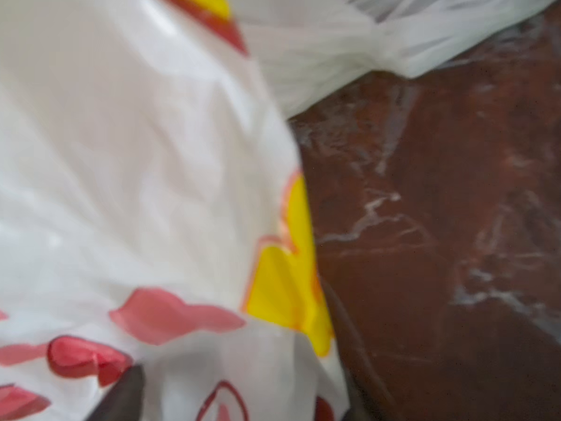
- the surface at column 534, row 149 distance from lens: 10.6 centimeters
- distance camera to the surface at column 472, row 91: 11.1 centimeters
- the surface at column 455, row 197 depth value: 10.7 centimeters
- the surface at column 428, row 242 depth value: 10.6 centimeters
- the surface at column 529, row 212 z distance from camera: 10.3 centimeters
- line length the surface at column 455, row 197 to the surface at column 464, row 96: 3.2 centimeters
